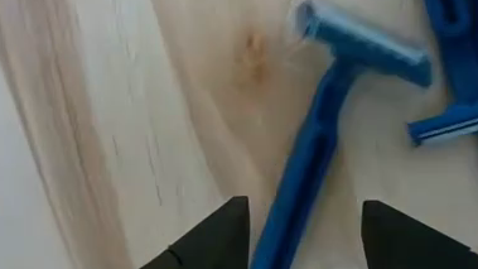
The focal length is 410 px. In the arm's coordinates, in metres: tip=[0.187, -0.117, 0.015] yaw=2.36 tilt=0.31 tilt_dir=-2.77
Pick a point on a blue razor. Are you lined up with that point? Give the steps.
Blue razor: pixel (323, 114)
Spot straight below the gripper: (300, 207)
Offset right in the picture ~ 0.006 m
Offset up in the picture ~ 0.028 m
Picture right, in the arm's axes = (cos(yaw), sin(yaw)) = (cos(2.36), sin(2.36)) = (-0.710, 0.704)
Picture up, in the arm's axes = (-sin(yaw), cos(yaw)) = (-0.704, -0.710)
Move = offset right * picture right + offset up * picture up = 0.006 * (-0.710, 0.704) + 0.028 * (-0.704, -0.710) = (-0.024, -0.016) m
New position = tip + move = (0.187, -0.117) + (-0.024, -0.016) = (0.163, -0.133) m
Length of the move = sqrt((-0.024)**2 + (-0.016)**2) = 0.029 m
Lined up (within 0.02 m)? 0.029 >= 0.02, so no
